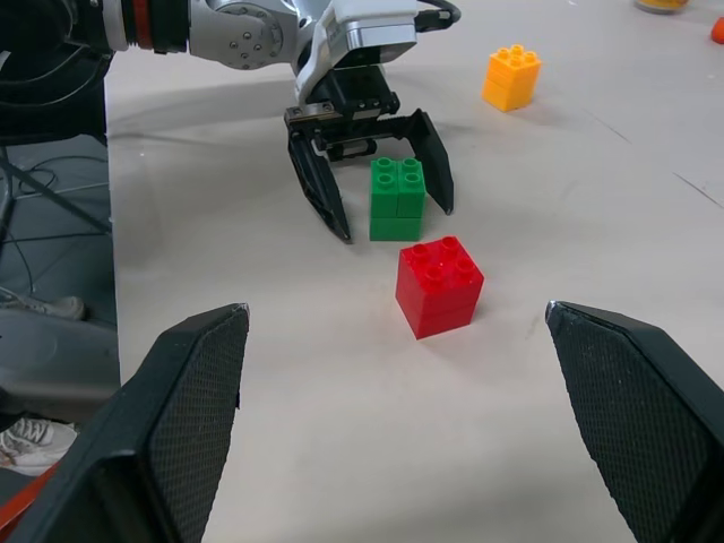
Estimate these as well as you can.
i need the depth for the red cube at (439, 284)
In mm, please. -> 209 mm.
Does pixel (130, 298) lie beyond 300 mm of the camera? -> No.
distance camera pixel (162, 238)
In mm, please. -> 279 mm.
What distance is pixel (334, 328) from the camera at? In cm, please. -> 23.7 cm.
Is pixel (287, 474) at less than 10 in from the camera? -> Yes.
